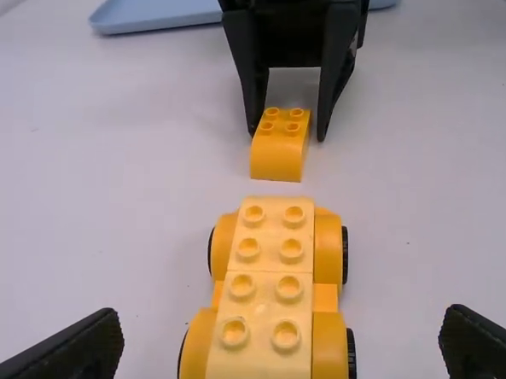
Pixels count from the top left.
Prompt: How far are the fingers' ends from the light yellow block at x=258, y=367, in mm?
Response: 17 millimetres

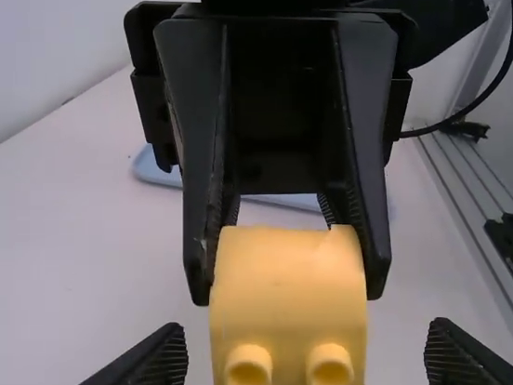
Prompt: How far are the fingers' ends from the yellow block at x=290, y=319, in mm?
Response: 27 millimetres

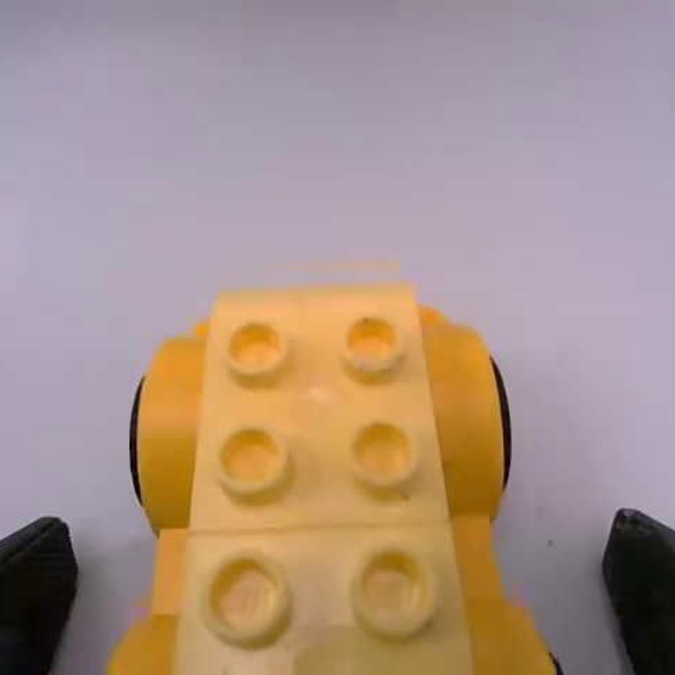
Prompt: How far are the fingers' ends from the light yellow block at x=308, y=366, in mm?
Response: 36 millimetres

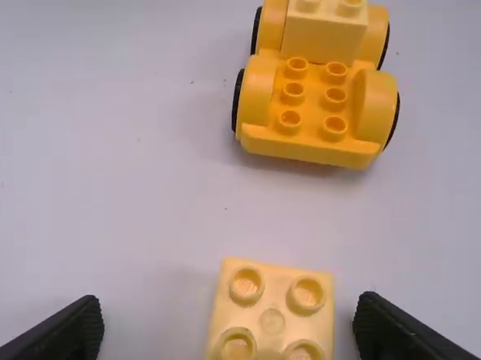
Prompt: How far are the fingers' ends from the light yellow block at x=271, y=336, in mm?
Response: 20 millimetres

